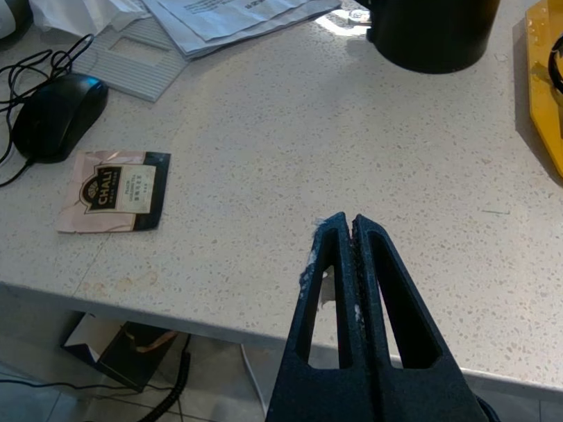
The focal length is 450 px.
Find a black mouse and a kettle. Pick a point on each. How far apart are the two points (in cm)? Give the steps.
Black mouse: pixel (62, 110), depth: about 45.2 cm
Kettle: pixel (429, 30), depth: about 46.5 cm
Gap in the image plane: about 38.7 cm
Depth gap = 46.5 - 45.2 = 1.3 cm
Total distance = sqrt(gap in the image plane^2 + depth gap^2) = sqrt(38.7^2 + 1.3^2) = 38.7 cm
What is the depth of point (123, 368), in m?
1.080
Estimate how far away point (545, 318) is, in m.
0.352
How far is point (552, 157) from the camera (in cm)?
41.6
